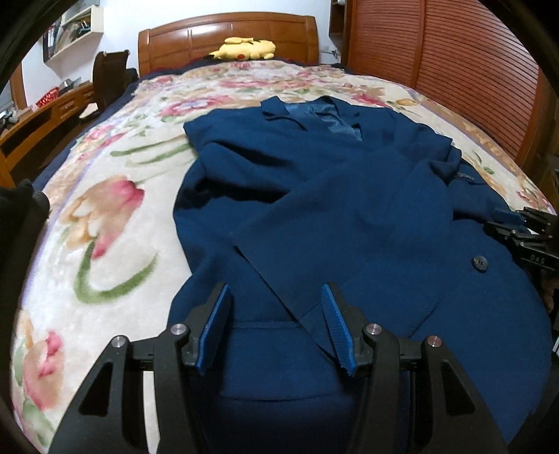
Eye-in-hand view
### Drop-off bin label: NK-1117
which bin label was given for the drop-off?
NK-1117

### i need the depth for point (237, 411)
Point (237, 411) appears at a camera distance of 0.078 meters.

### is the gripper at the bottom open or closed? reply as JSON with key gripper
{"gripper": "open"}

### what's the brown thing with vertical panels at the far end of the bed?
a wooden headboard

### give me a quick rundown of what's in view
A bedroom with a wooden-headboard bed covered in a floral spread. A dark navy garment is laid out across the bed, and a small yellow item sits near the headboard. Black gripper parts with blue tips show at the bottom edge, and more black hardware and part of a hand show at the right.

